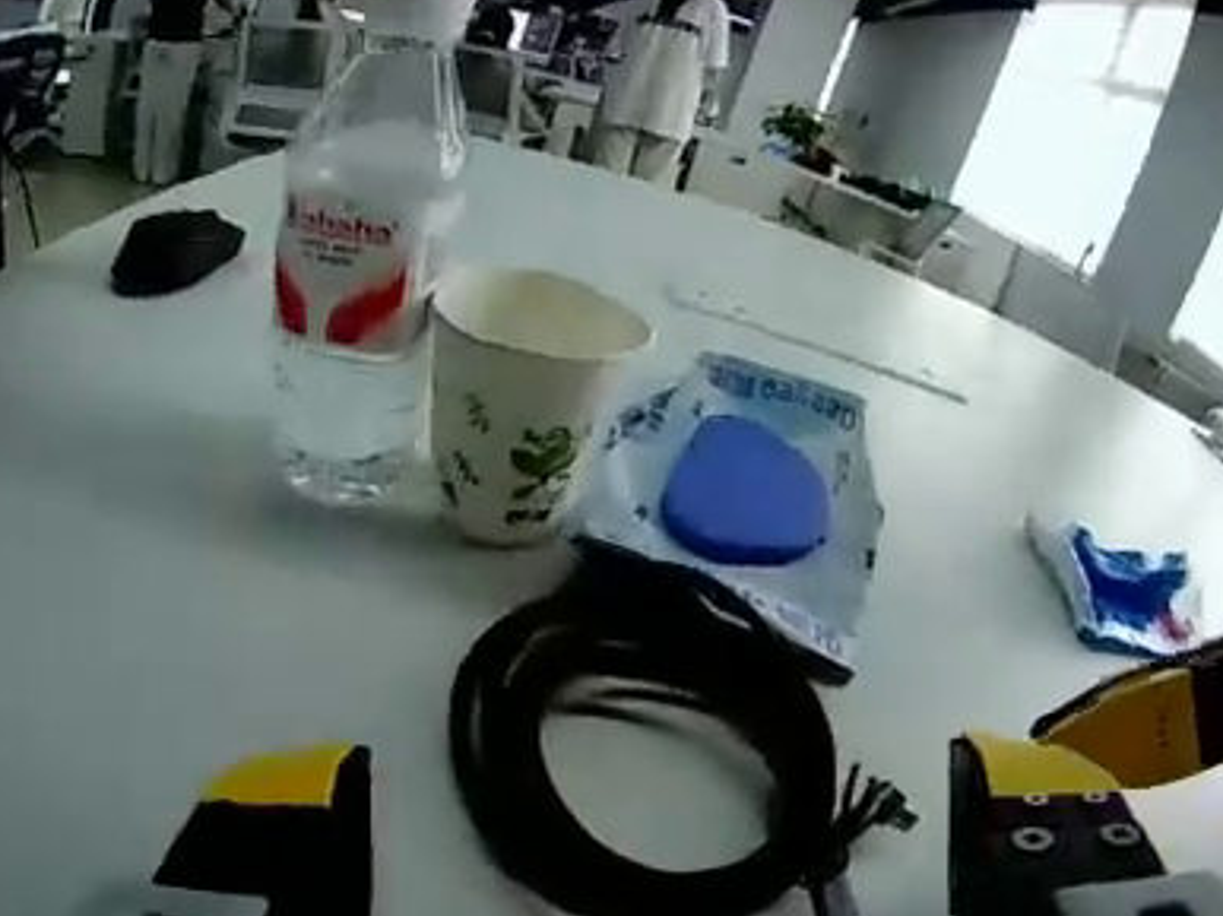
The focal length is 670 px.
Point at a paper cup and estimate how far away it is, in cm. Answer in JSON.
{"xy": [556, 378], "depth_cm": 18.7}
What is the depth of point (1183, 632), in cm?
33.0
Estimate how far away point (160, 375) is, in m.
0.236
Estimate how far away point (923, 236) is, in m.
2.998
